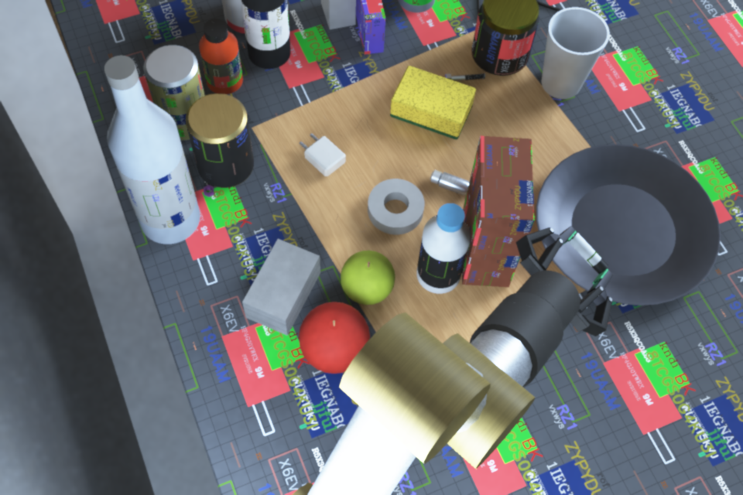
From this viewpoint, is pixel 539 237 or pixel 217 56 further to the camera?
pixel 217 56

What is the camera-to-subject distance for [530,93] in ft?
4.203

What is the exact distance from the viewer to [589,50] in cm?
124.8

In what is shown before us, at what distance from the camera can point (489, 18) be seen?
47.71 inches

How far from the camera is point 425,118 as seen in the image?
1227 millimetres

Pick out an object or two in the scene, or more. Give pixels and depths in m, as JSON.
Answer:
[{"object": "cup", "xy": [574, 37], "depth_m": 1.250}, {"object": "jar", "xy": [505, 35], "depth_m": 1.219}]

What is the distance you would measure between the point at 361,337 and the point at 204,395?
0.645ft

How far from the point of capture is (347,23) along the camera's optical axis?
132.2 cm

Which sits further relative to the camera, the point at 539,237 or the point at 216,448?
the point at 216,448

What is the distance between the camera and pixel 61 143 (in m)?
2.146

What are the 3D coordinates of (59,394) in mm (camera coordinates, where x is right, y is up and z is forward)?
(-382, -181, 1132)

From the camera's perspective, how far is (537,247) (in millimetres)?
1169

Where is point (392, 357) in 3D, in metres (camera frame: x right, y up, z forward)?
(0.015, -0.081, 0.680)

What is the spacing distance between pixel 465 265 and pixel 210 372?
1.078 feet

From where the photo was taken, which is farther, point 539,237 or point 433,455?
point 539,237

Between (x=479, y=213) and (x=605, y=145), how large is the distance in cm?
30.2

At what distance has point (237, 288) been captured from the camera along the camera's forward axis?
1131mm

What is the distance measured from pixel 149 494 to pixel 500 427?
3.701 ft
